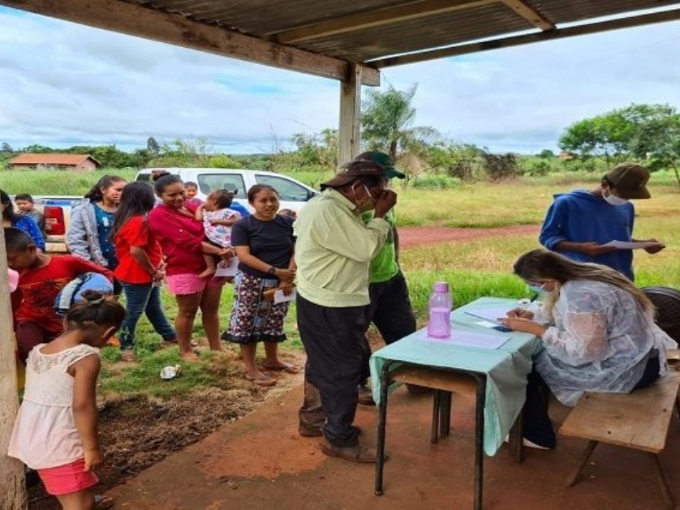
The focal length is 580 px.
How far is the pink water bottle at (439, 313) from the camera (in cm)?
309.0
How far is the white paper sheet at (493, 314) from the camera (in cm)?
360.5
